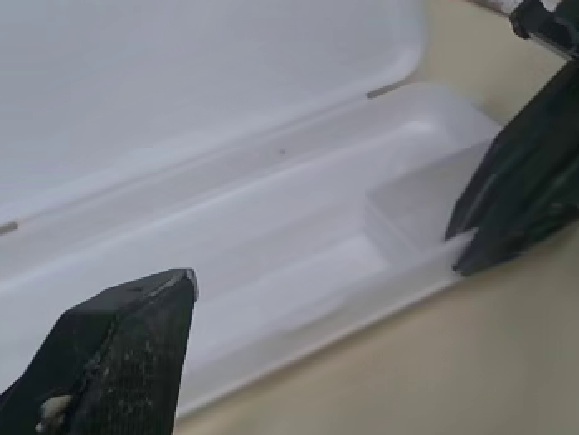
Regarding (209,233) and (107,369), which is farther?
(209,233)

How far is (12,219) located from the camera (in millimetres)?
263

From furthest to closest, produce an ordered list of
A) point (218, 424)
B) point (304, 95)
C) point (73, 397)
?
point (304, 95) > point (218, 424) > point (73, 397)

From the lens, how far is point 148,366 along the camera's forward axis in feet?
0.27

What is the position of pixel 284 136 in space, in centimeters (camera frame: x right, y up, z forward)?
(-0.2, 3.4, 28.0)

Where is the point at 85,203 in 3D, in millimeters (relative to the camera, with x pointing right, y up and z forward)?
(-78, 5, 263)

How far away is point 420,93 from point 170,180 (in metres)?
0.12

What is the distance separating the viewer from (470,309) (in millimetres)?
206

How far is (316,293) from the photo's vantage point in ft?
0.72

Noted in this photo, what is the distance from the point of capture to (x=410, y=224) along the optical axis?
0.23m

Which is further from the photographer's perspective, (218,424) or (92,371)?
(218,424)

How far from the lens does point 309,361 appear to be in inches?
7.99

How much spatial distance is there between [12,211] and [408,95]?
17.0 centimetres

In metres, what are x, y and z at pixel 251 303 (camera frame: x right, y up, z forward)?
(-0.012, -0.029, 0.222)

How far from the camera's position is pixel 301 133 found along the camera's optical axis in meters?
0.28

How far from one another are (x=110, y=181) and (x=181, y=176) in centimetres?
2.9

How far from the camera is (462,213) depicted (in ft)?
0.67

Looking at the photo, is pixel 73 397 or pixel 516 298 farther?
pixel 516 298

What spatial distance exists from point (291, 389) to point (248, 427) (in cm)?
1.7

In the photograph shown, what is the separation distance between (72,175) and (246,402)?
0.12 metres

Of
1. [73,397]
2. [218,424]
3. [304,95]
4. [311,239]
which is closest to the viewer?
[73,397]

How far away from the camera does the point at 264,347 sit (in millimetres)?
203

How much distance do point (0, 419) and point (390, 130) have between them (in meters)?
0.23
